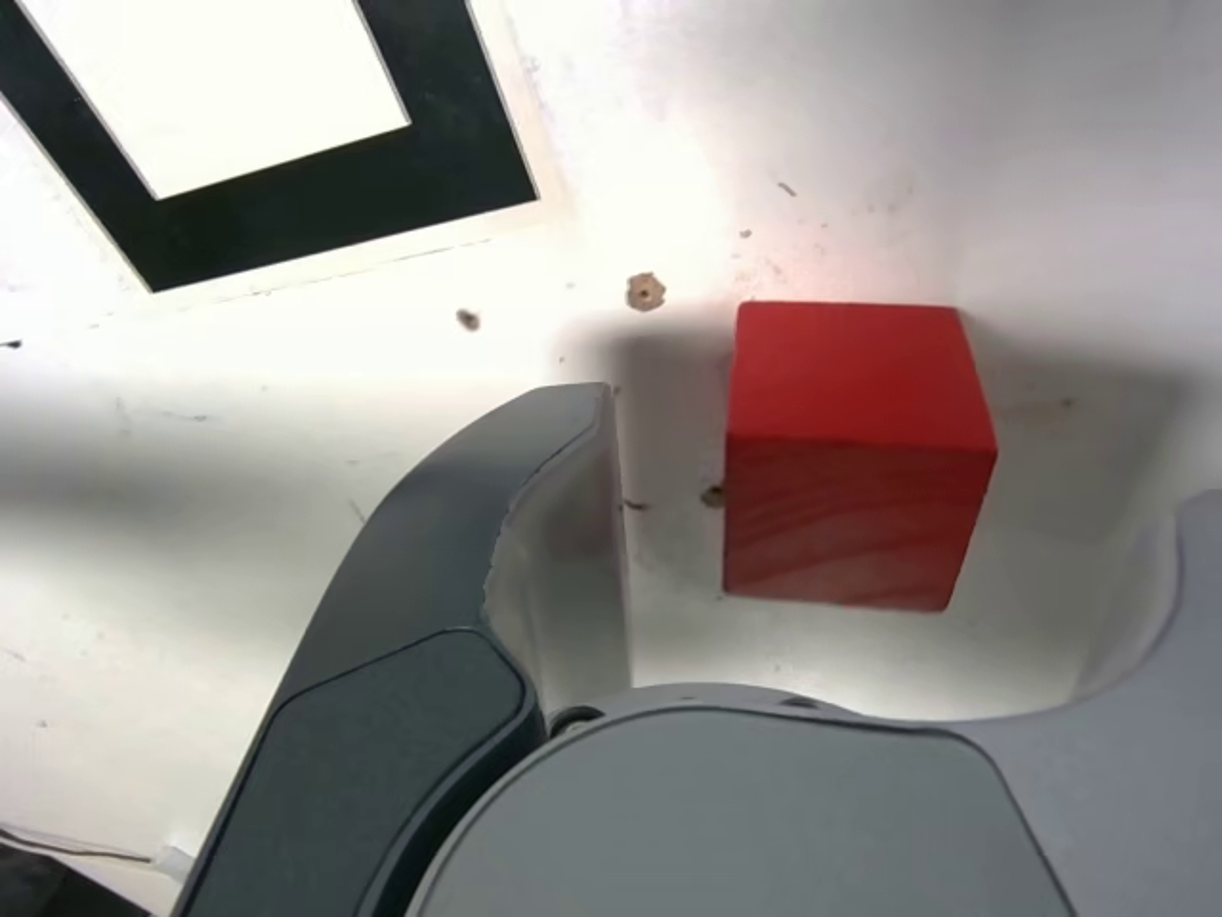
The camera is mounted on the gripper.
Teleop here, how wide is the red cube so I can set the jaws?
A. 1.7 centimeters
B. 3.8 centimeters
B. 3.8 centimeters
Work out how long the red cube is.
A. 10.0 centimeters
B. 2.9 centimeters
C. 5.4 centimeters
C. 5.4 centimeters
